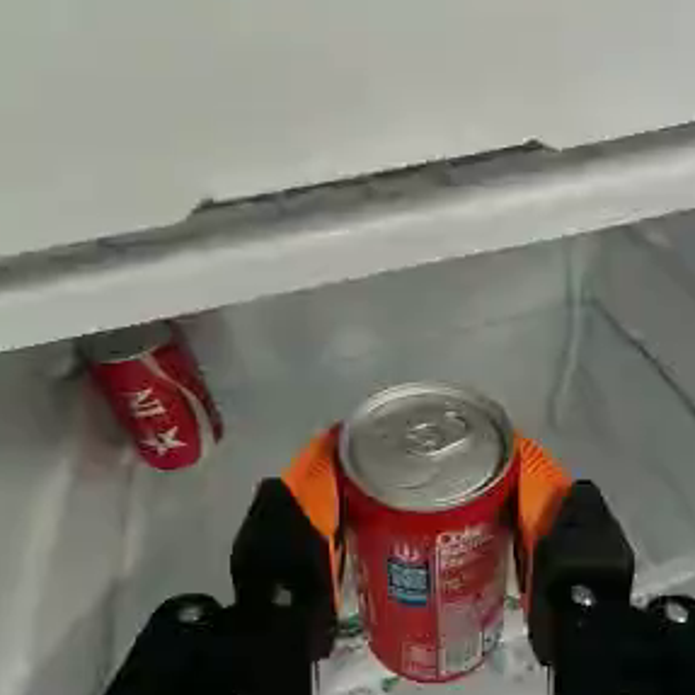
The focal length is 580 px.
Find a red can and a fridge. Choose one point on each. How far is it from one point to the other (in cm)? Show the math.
Red can: at (424, 451), depth ≈ 15.9 cm
Fridge: at (618, 88), depth ≈ 13.1 cm
Gap across the image ≈ 9.8 cm
Depth gap = 15.9 − 13.1 = 2.8 cm
Straight-line distance = √(gap across the image² + depth gap²) = √(9.8² + 2.8²) = 10.2 cm
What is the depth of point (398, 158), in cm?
12.7
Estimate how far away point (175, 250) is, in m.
0.13
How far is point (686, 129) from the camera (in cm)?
15.8
